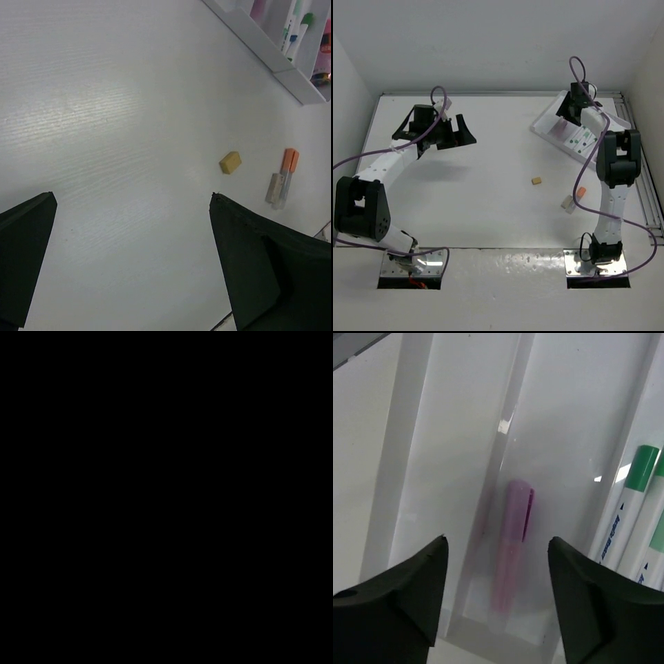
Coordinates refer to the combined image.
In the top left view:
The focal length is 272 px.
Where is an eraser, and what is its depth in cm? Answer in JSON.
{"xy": [230, 161], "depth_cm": 41.1}
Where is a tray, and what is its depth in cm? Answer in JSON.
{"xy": [264, 51], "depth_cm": 42.7}
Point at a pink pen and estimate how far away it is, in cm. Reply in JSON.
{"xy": [329, 44], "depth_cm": 50.3}
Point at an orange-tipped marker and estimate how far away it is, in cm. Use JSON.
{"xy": [288, 169], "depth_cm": 50.2}
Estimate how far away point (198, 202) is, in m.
0.393
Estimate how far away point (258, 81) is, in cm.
45.1
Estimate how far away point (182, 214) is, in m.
0.378
